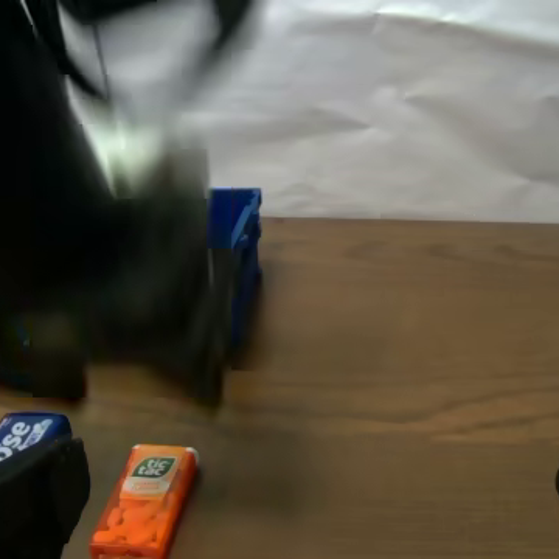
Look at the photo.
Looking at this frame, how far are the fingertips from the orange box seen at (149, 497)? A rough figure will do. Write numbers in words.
Twenty-one centimetres
